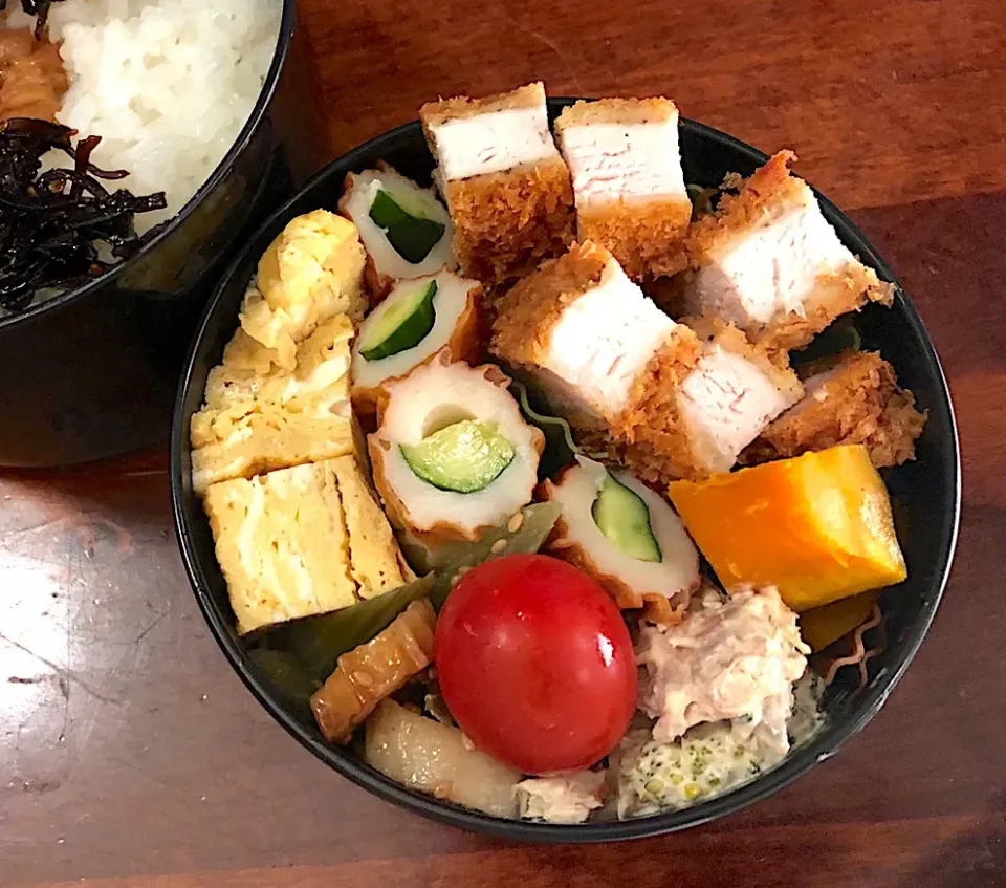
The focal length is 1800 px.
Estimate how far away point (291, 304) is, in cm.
26.3
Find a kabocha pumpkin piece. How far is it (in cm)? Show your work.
Pixel: (797, 526)
Opposite edges: (678, 512), (896, 537)
Size in pixels = sqrt((896 - 678)^2 + (537 - 512)^2) = 219 px
Actual size ≈ 3.1 cm
Distance = focal length * actual size / size in pixels = 1800 * 3.1 / 219 = 25.5 cm
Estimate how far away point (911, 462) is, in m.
0.269
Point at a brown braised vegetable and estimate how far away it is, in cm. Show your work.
Pixel: (374, 672)
Opposite edges: (320, 728), (433, 611)
Size in pixels = sqrt((433 - 320)^2 + (728 - 611)^2) = 163 px
Actual size ≈ 2.3 cm
Distance = focal length * actual size / size in pixels = 1800 * 2.3 / 163 = 25.4 cm
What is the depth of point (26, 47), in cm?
28.3
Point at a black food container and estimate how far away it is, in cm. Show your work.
Pixel: (906, 483)
Opposite edges: (177, 452), (950, 546)
Size in pixels = sqrt((950 - 177)^2 + (546 - 452)^2) = 779 px
Actual size ≈ 11.3 cm
Distance = focal length * actual size / size in pixels = 1800 * 11.3 / 779 = 26.1 cm
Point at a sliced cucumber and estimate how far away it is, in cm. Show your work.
Pixel: (460, 456)
Opposite edges: (407, 462), (514, 451)
Size in pixels = sqrt((514 - 407)^2 + (462 - 451)^2) = 108 px
Actual size ≈ 1.6 cm
Distance = focal length * actual size / size in pixels = 1800 * 1.6 / 108 = 26.7 cm
